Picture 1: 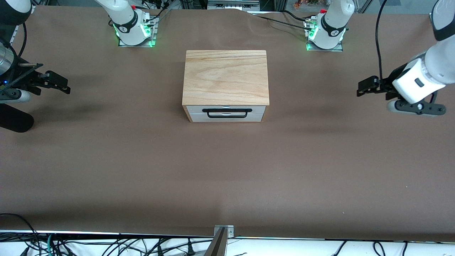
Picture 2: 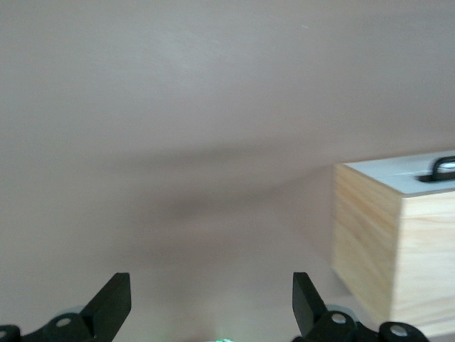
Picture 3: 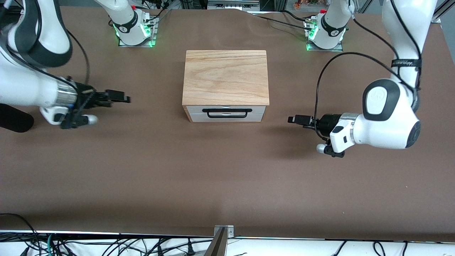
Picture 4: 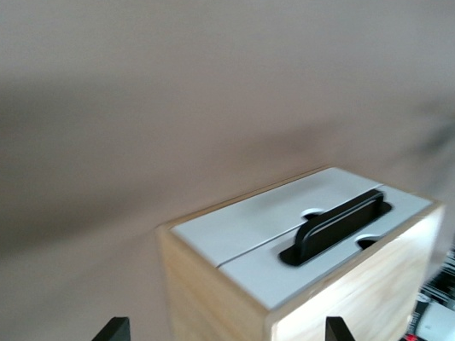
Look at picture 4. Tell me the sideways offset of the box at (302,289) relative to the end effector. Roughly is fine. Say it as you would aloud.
Sixty-one millimetres to the right.

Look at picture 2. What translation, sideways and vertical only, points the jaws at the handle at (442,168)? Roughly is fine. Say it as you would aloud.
Three hundred thirty-nine millimetres to the right, forty-eight millimetres up.

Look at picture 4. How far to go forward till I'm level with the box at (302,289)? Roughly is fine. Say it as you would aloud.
One hundred forty-eight millimetres.

